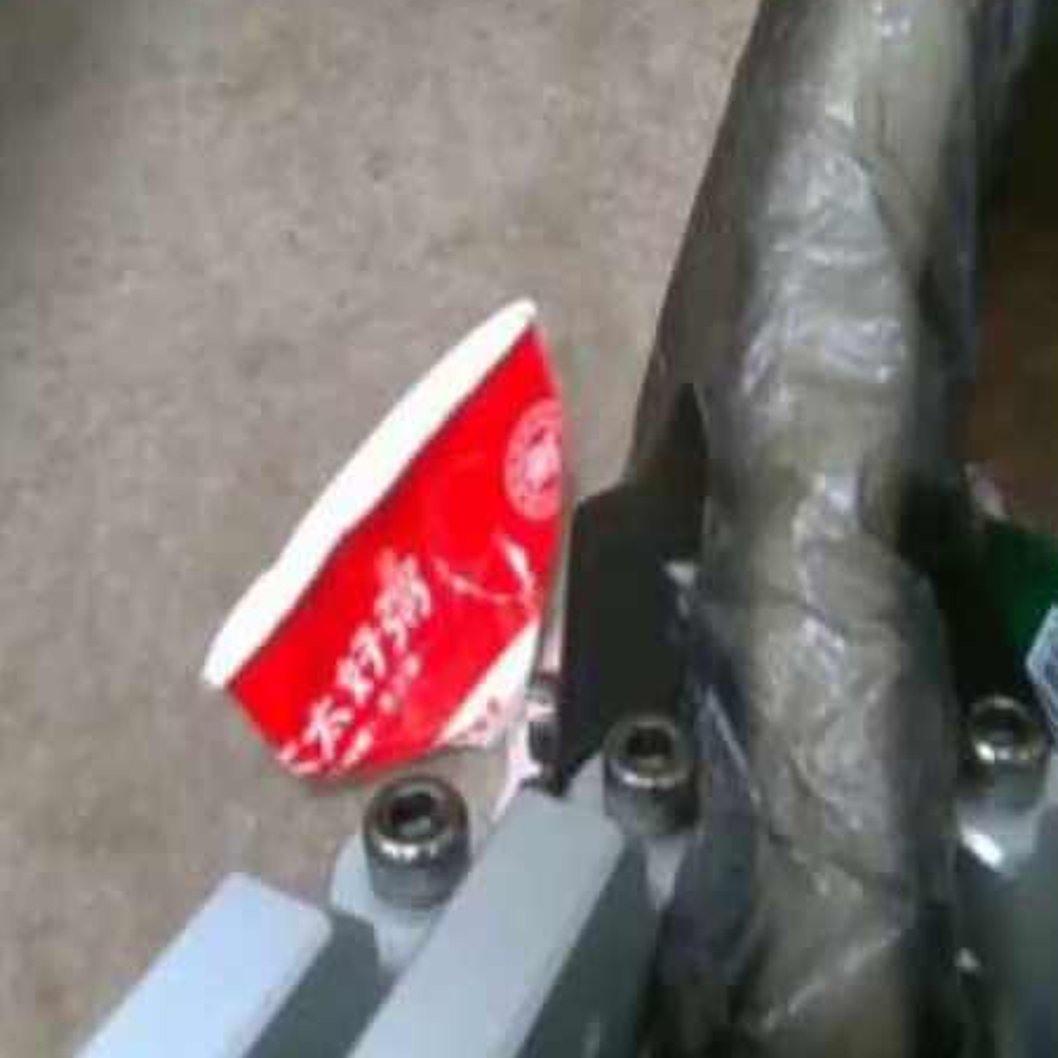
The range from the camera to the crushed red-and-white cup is 453mm.
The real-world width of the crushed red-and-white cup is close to 99mm.
